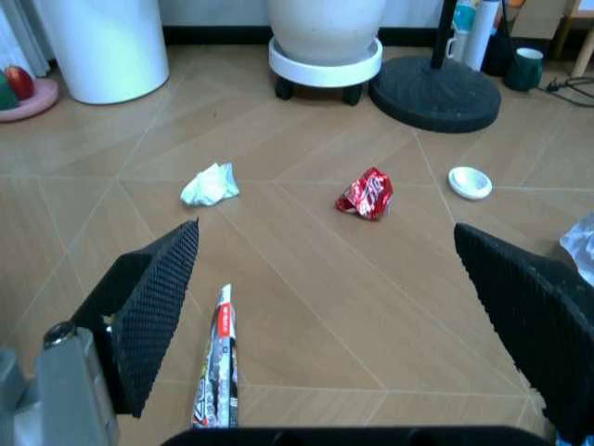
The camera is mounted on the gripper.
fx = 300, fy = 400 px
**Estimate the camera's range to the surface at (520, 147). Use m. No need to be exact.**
0.83 m.

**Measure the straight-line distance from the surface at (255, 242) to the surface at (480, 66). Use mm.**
1051 mm.

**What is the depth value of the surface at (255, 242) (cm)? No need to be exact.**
61 cm.

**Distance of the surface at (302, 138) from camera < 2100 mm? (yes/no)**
Yes.

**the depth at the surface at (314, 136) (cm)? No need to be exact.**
87 cm.

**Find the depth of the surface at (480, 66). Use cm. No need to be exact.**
112 cm.

